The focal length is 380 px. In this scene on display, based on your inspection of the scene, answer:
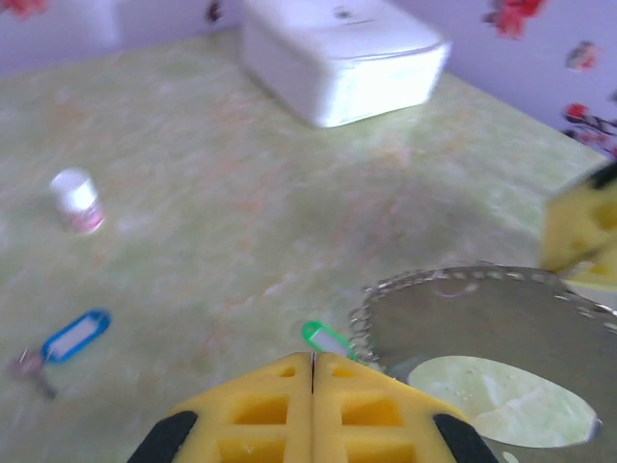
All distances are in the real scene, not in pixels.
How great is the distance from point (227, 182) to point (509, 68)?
57.3 cm

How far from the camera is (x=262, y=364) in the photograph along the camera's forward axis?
0.287 meters

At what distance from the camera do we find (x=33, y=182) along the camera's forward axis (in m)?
0.363

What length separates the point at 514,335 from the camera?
178 millimetres

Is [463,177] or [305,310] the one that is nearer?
[305,310]

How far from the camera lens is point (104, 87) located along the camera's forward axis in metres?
0.487

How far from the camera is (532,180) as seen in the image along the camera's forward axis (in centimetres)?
51.3

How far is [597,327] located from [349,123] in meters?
0.426

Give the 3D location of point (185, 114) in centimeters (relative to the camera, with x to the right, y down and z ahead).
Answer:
(-15.6, -14.8, 47.8)

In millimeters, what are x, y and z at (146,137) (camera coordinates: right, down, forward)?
(-188, -108, 436)

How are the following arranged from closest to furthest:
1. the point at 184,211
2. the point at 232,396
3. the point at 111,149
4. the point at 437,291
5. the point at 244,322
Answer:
the point at 232,396 < the point at 437,291 < the point at 244,322 < the point at 184,211 < the point at 111,149

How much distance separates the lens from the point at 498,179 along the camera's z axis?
1.645 ft

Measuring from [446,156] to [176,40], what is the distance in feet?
1.506

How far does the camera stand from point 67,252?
12.61 inches

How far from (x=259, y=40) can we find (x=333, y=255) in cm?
33.5

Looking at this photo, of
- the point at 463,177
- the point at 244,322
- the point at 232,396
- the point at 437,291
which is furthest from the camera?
the point at 463,177

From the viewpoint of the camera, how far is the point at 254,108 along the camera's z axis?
1.682 ft

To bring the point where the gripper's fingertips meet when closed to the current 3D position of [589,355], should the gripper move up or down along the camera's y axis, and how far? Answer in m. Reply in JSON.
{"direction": "down", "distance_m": 0.022}

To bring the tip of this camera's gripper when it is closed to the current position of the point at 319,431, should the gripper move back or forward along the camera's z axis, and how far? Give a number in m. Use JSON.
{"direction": "back", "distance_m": 0.035}

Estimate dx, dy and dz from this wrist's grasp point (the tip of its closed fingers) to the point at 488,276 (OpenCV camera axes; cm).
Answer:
(8.4, -0.8, 8.4)

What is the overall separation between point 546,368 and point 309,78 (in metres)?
0.399

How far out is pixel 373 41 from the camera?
497 mm

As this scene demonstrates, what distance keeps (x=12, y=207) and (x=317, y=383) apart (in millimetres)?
384

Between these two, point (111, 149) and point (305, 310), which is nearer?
point (305, 310)

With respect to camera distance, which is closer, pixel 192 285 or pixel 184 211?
pixel 192 285

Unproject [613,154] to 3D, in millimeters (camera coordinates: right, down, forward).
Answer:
(509, -127, 625)

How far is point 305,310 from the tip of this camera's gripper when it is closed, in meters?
0.232
